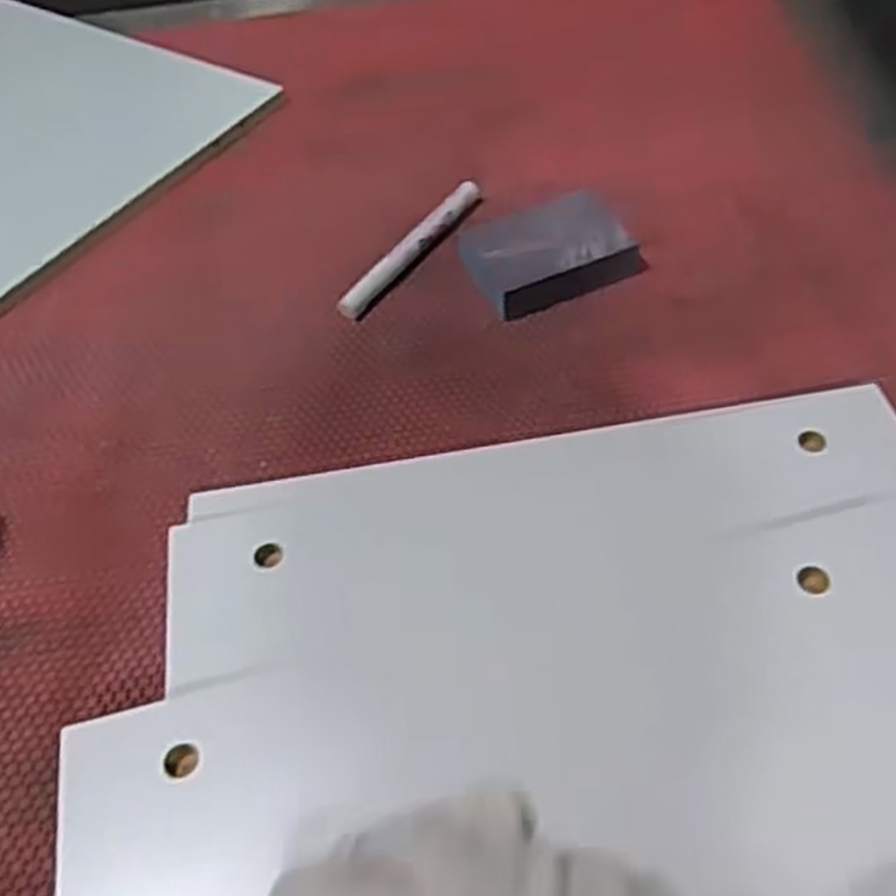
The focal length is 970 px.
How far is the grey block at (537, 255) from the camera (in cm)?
65.5
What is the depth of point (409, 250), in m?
0.669
